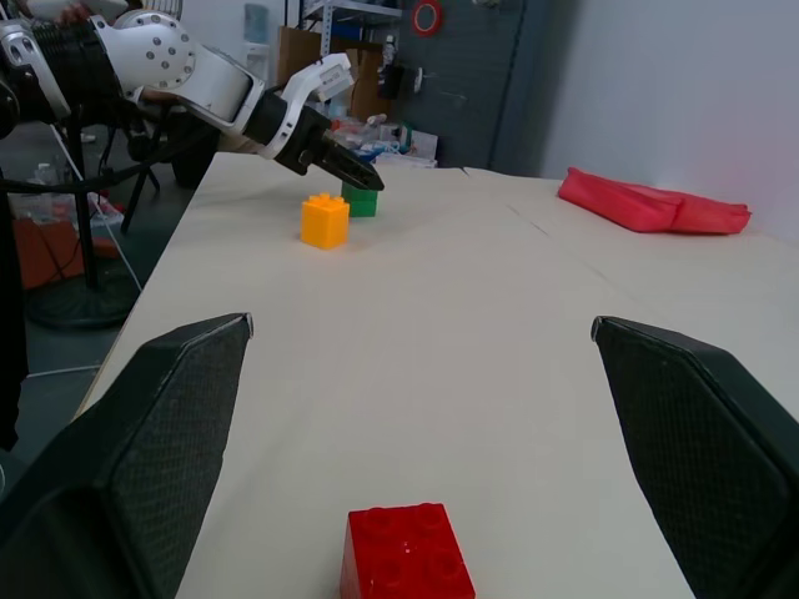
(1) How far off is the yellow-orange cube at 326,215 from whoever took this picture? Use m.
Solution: approx. 0.407 m
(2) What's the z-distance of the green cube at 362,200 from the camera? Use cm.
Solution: approx. 50.1 cm
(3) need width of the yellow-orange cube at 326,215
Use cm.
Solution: approx. 3.8 cm
